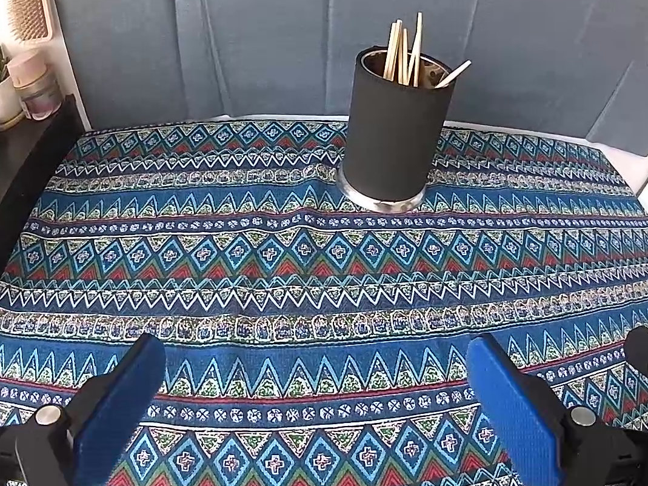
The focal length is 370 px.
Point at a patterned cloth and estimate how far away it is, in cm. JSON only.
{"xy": [313, 435], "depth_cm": 27.4}
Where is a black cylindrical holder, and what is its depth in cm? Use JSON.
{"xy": [394, 120], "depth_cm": 35.7}
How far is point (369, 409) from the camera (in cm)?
29.2
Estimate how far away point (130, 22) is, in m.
0.41
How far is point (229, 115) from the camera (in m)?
0.55
